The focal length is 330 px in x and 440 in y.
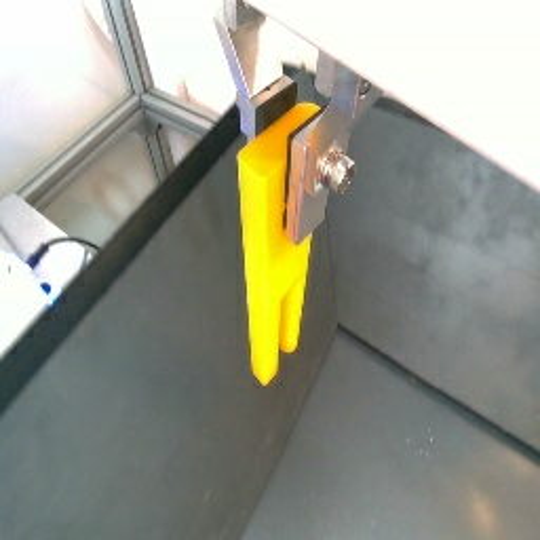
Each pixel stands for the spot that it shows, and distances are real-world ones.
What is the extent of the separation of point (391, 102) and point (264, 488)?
14.02 inches

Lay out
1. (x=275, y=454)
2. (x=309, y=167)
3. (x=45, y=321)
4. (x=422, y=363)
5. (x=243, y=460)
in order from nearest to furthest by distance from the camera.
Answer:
(x=309, y=167) → (x=45, y=321) → (x=243, y=460) → (x=275, y=454) → (x=422, y=363)

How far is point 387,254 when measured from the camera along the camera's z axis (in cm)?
38.5

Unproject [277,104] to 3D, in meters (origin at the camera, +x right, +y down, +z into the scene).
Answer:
(0.006, -0.050, 0.131)

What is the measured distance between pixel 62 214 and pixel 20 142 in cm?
16.4

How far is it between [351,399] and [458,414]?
0.12 metres

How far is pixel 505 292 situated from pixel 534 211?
6.5 centimetres

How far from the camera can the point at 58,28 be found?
2.060 ft

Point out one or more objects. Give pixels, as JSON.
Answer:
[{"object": "cable", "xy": [32, 264]}]

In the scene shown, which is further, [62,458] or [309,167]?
[62,458]

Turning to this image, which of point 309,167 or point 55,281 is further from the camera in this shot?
point 55,281

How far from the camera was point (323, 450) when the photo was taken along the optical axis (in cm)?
35.1

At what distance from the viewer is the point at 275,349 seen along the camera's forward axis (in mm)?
216

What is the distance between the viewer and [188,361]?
29.3cm

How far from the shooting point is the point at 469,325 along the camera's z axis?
0.35 metres

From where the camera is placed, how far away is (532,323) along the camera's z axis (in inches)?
12.89

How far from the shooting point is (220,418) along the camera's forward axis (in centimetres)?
30.7

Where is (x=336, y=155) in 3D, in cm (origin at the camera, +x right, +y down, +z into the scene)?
(2.6, -3.1, 11.6)
